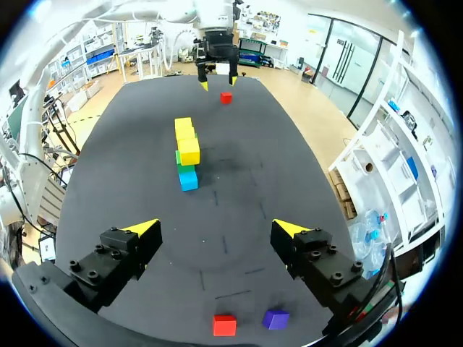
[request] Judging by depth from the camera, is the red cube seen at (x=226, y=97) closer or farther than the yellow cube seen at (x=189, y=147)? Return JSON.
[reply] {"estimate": "farther"}
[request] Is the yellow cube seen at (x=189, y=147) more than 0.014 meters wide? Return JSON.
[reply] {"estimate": true}
